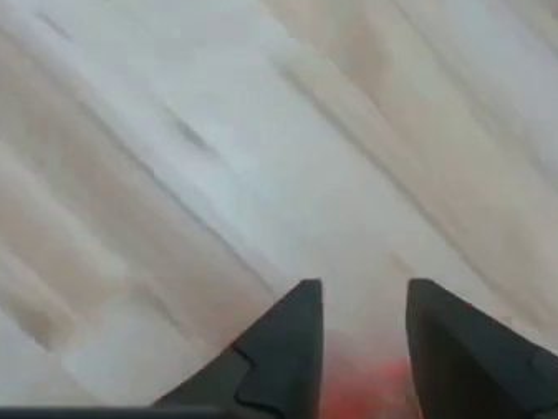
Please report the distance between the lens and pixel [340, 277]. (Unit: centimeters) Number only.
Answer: 24.4
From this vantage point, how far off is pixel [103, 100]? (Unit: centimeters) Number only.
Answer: 23.9
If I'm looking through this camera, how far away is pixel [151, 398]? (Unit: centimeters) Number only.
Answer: 21.9
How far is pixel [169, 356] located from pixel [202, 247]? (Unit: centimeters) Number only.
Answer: 4.7
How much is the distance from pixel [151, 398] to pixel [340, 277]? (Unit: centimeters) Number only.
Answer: 9.4
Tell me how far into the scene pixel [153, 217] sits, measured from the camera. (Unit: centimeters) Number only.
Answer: 23.3
